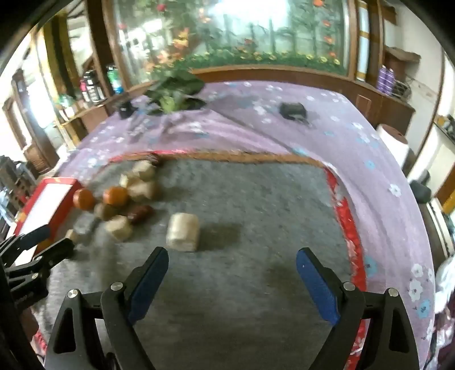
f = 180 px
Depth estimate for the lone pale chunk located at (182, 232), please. I'd estimate 145 mm.
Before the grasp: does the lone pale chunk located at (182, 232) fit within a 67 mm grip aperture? Yes.
